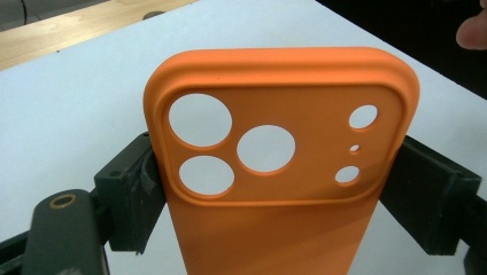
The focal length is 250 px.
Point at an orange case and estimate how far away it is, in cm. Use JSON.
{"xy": [281, 226], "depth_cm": 9.0}
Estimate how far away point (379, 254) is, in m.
0.221
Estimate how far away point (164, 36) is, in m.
0.339
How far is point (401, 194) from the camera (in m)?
0.074
